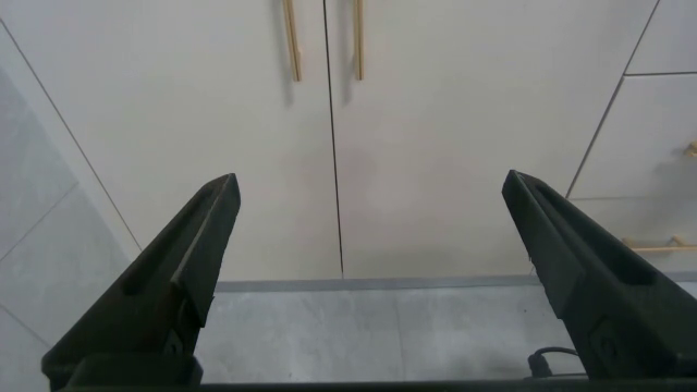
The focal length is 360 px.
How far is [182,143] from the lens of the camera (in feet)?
1.79

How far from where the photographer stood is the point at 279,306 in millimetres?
851

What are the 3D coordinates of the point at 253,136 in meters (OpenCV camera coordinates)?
(-0.144, -0.097, 0.540)

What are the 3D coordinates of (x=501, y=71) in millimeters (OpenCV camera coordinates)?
(211, -177, 483)

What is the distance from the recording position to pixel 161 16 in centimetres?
43.1

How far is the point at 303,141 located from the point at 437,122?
0.20 meters

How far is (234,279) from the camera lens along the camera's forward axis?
759 millimetres

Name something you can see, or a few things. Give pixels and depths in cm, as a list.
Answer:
- cabinet doors (457, 130): 54.0 cm

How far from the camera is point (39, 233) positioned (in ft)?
1.71

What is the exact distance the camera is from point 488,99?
51.0 centimetres

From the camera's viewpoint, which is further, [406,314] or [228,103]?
[406,314]

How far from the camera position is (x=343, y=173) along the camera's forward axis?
0.59 meters

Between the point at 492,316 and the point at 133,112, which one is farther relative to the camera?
the point at 492,316

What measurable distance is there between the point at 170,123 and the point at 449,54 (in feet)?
1.34

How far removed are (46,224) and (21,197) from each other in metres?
0.06

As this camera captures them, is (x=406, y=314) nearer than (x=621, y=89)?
No

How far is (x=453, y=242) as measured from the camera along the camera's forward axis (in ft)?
2.31

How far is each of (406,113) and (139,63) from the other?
37.1 cm
